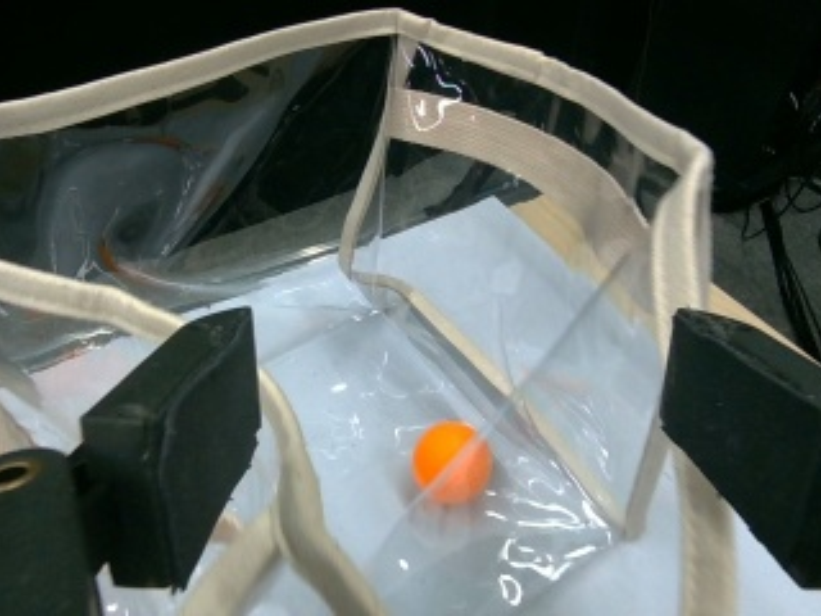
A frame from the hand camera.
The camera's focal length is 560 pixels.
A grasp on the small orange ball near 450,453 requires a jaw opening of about 3.9 centimeters.
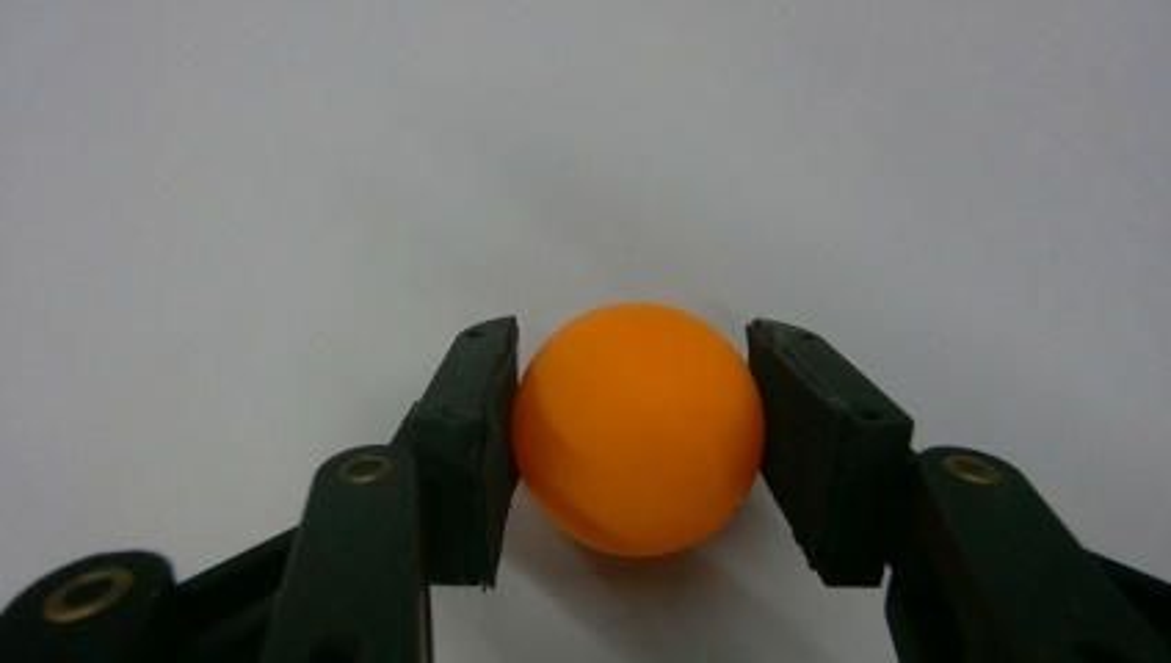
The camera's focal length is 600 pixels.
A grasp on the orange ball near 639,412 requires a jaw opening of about 3.4 centimeters.
